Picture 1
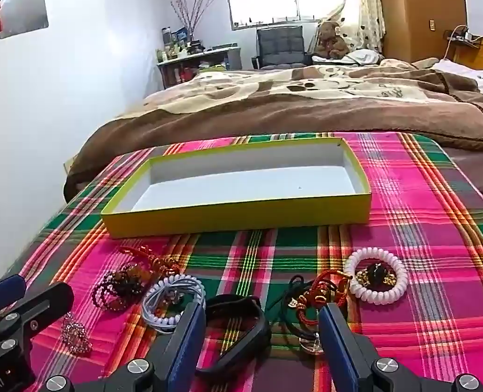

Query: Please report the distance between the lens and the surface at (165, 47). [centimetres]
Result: 265.1
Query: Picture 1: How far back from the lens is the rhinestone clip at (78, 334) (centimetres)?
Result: 18.6
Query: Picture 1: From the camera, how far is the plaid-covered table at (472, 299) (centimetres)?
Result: 15.5
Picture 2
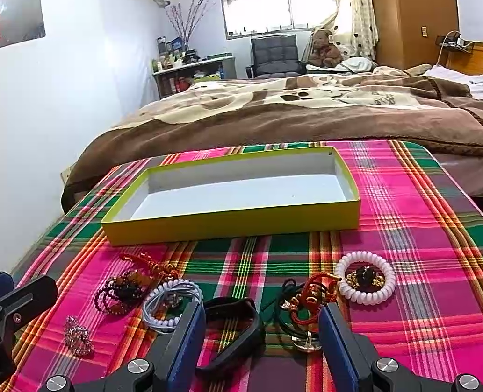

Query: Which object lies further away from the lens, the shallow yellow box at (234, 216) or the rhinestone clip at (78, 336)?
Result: shallow yellow box
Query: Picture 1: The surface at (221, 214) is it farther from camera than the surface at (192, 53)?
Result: No
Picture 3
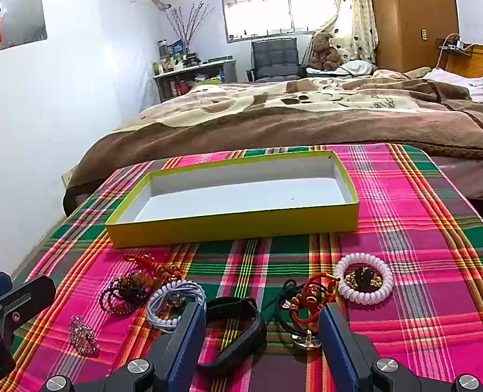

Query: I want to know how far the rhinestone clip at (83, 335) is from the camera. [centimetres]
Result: 20.5
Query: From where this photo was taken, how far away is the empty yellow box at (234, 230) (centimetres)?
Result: 28.9
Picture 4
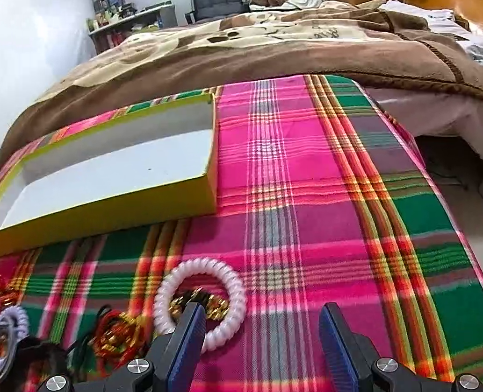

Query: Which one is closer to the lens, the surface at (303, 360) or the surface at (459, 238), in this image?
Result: surface at (303, 360)
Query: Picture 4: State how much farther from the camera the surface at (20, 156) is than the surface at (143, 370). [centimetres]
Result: 33.4
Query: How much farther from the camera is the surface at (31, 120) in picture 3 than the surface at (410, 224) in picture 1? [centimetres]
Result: 104.2
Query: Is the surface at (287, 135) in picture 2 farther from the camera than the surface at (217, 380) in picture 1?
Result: Yes
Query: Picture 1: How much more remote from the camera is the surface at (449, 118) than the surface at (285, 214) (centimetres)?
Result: 43.4
